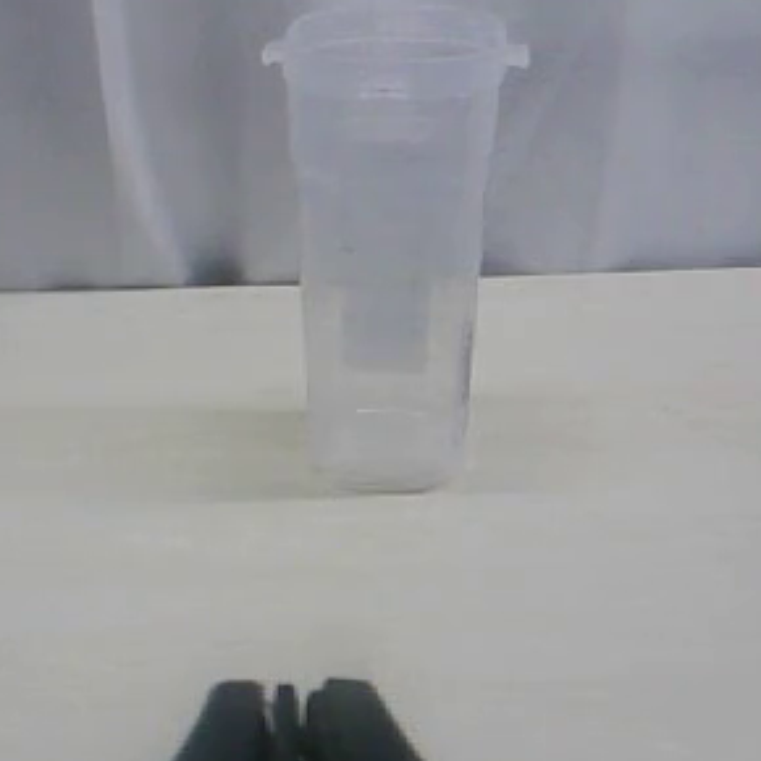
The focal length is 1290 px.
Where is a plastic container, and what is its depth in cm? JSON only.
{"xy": [394, 90], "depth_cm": 42.0}
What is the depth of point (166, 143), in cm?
64.1
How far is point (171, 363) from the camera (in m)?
0.61
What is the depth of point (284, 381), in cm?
59.3
